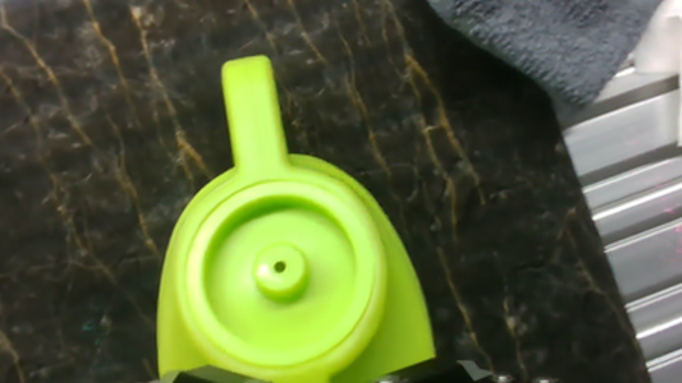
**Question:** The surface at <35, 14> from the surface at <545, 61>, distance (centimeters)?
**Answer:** About 29.5 centimetres.

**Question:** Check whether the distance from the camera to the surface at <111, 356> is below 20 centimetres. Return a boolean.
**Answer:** false

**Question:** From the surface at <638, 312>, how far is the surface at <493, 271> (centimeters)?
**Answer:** Roughly 9.6 centimetres in a straight line.

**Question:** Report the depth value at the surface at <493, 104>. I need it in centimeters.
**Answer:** I'd estimate 42.4 centimetres.

